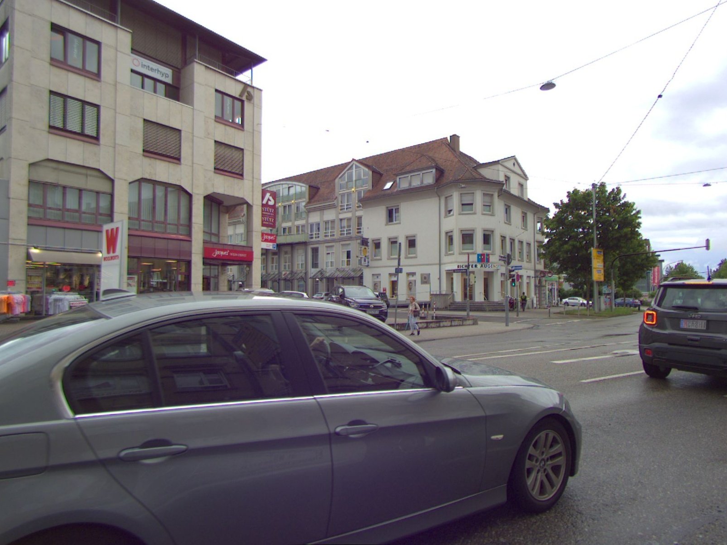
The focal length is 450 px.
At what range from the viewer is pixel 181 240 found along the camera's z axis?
24.5 metres

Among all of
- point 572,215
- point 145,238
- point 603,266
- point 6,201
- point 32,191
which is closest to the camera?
point 6,201

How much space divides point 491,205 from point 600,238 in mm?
9175

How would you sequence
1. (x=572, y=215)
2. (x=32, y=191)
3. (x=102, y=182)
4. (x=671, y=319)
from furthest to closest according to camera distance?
1. (x=572, y=215)
2. (x=102, y=182)
3. (x=32, y=191)
4. (x=671, y=319)

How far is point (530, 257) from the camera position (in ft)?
170

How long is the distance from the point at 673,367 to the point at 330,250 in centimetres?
4563

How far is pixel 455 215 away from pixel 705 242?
20.2m

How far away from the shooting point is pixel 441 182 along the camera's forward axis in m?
41.6

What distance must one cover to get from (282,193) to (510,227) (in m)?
28.5

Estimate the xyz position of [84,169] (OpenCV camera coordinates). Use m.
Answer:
(-13.30, -4.73, 20.76)

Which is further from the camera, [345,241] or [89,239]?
[345,241]

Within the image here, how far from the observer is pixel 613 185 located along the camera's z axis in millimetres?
38423

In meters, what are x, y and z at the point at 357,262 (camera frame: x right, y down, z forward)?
(-0.68, -1.11, 49.94)

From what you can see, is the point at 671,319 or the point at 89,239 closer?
the point at 671,319

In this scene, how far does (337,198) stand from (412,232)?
460 inches

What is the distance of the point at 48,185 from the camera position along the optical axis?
1987cm

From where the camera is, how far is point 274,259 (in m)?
58.6

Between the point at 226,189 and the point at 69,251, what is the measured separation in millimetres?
9567

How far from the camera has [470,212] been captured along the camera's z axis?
1586 inches

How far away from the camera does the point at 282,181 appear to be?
190 feet

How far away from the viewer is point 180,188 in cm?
2496

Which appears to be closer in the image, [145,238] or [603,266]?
[145,238]

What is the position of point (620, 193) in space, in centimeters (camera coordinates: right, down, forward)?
(2141, -636, 3834)
